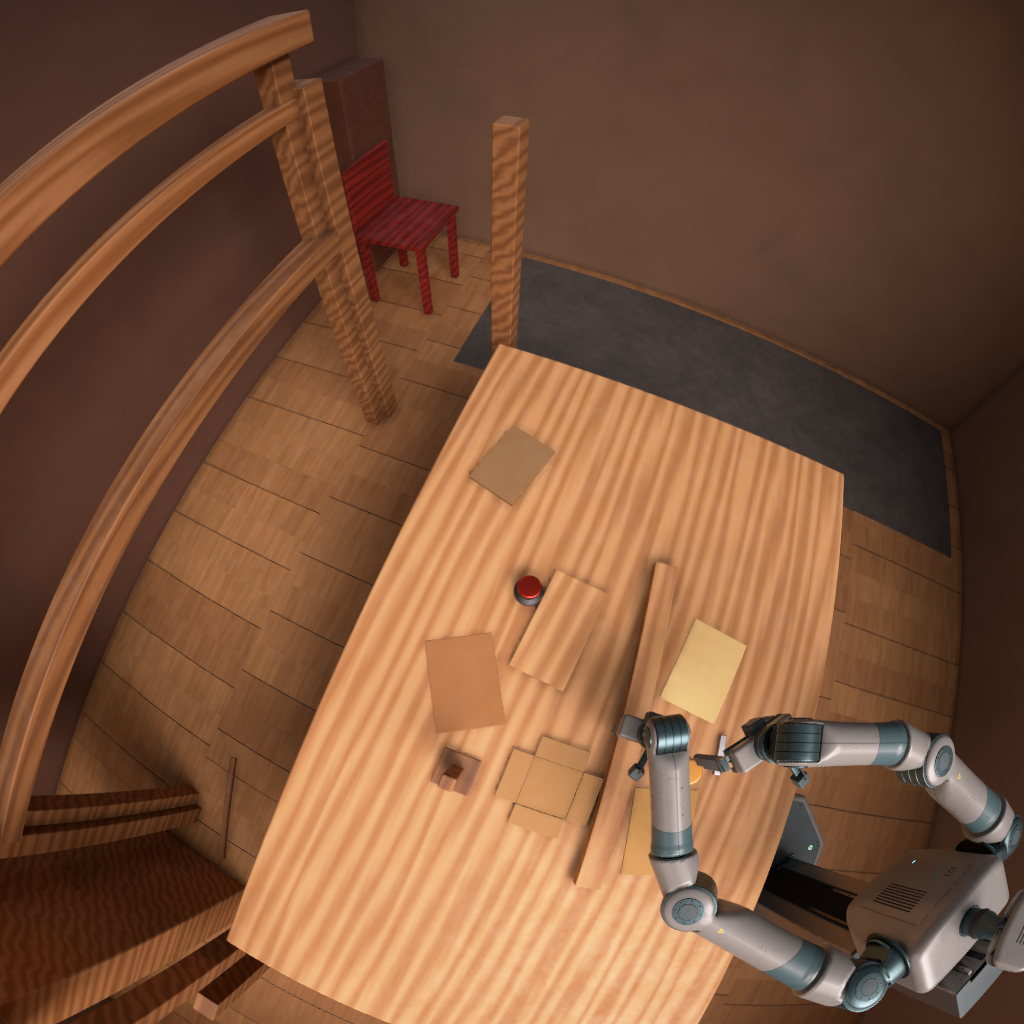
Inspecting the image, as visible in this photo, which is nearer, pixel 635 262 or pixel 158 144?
pixel 158 144

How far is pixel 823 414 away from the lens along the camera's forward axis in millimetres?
2401

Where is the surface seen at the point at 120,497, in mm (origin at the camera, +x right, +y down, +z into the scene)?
(-919, -34, 925)

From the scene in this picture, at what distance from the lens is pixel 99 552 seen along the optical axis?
0.870m

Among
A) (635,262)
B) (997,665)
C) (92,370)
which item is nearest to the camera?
(92,370)

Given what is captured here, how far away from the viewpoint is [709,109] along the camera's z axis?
1.610m

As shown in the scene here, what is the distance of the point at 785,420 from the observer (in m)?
2.365

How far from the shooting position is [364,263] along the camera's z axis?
2.334 metres

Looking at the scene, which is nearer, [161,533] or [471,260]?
[161,533]

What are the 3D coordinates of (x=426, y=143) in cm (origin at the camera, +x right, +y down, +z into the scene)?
(-48.3, -208.3, 227.0)

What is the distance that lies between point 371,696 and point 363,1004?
2.710 ft

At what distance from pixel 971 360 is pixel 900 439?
2.293 ft

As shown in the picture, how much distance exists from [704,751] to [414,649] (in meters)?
0.739

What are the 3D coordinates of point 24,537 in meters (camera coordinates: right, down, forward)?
(-1.778, 0.093, 1.207)

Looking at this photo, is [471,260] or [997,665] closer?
[997,665]

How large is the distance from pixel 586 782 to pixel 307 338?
2504 mm

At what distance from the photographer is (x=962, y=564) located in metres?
2.047

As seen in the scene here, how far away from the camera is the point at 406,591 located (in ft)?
3.893

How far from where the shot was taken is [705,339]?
2565mm

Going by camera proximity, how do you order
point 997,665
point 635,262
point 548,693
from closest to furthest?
point 548,693 < point 997,665 < point 635,262

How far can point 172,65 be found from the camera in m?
0.552

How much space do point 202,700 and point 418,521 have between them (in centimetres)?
137.4

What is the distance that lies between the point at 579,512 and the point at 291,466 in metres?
1.493
